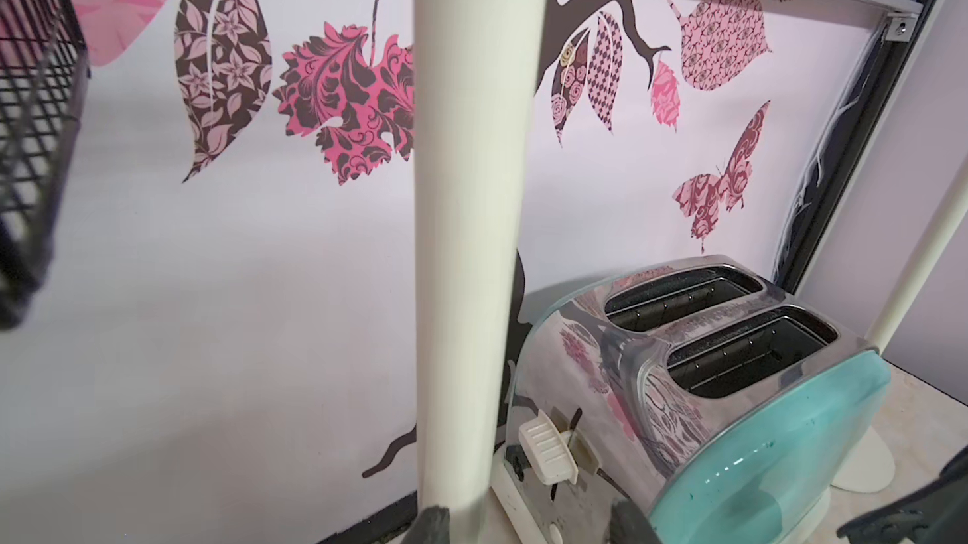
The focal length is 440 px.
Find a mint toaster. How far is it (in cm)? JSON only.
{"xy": [771, 447], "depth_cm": 23.7}
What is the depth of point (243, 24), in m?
0.203
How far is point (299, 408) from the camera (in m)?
0.310
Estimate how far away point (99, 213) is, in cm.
20.1
